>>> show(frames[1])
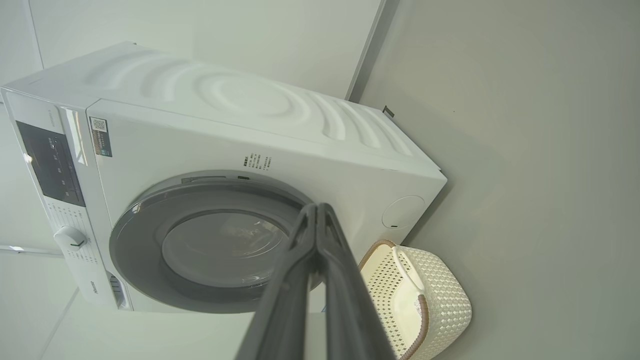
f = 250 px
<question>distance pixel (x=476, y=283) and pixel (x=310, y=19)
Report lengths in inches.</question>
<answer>34.8 in</answer>
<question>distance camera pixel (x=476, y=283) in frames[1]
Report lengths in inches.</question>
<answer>18.3 in</answer>
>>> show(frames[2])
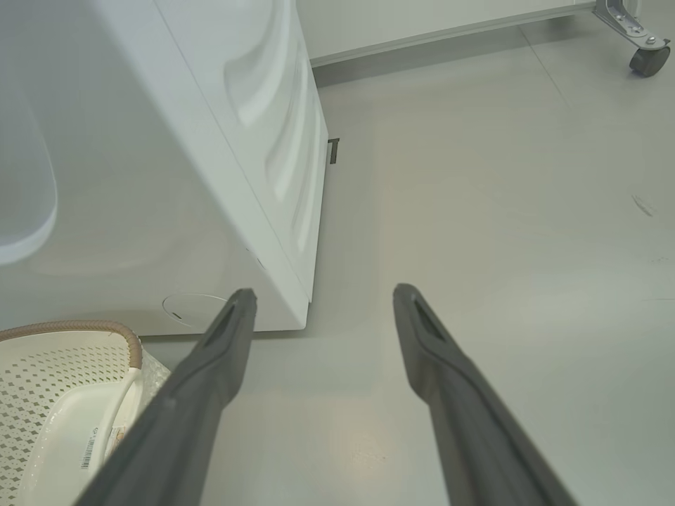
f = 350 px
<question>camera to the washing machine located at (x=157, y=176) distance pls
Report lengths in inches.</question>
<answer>9.3 in</answer>
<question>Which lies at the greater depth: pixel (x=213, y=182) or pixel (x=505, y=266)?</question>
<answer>pixel (x=505, y=266)</answer>
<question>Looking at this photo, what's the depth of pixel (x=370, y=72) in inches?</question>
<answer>33.7 in</answer>
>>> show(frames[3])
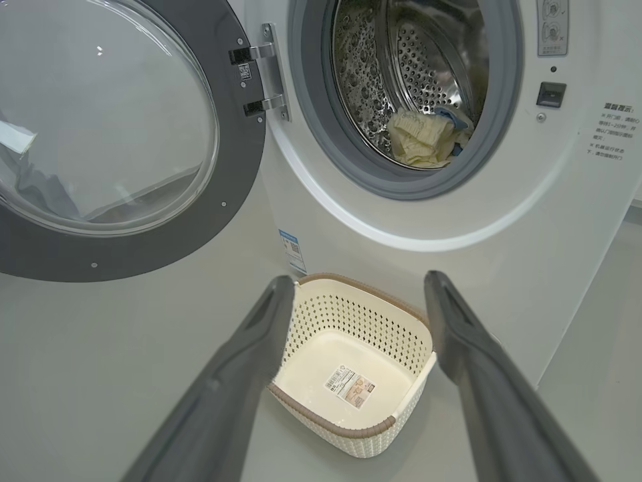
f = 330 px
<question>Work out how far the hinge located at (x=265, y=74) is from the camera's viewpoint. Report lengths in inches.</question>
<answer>20.1 in</answer>
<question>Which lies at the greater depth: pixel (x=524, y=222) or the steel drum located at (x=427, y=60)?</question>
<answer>the steel drum located at (x=427, y=60)</answer>
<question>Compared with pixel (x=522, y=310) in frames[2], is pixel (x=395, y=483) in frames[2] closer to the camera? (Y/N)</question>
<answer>Y</answer>
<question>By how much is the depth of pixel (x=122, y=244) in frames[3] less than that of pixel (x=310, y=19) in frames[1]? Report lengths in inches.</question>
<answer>13.2 in</answer>
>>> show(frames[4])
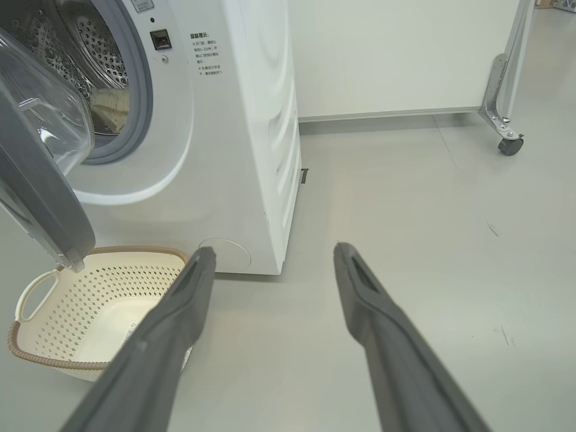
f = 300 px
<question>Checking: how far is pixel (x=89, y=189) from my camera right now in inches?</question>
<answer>21.6 in</answer>
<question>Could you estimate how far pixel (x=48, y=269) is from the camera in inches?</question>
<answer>30.2 in</answer>
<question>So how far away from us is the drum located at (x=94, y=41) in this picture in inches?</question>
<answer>25.3 in</answer>
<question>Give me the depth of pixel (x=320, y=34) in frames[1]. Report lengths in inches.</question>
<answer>34.1 in</answer>
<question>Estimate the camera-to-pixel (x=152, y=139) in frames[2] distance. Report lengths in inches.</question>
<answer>8.3 in</answer>
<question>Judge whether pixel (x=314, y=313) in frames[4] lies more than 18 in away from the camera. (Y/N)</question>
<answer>Y</answer>
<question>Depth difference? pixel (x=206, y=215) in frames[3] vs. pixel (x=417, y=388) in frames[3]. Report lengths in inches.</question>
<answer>6.2 in</answer>
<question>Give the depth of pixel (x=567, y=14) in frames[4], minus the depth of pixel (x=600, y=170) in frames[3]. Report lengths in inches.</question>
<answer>68.3 in</answer>
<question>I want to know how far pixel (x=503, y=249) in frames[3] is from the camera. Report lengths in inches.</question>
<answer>15.0 in</answer>
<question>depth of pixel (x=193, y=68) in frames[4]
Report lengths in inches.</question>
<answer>13.9 in</answer>
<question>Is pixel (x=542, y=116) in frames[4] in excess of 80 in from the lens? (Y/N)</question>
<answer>N</answer>
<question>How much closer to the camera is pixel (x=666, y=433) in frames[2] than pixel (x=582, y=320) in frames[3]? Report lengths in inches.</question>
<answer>10.7 in</answer>
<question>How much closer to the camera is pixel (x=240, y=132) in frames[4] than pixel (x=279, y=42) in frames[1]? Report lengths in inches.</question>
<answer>17.4 in</answer>
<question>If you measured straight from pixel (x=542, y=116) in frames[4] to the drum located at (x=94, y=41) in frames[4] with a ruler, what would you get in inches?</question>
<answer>53.3 in</answer>
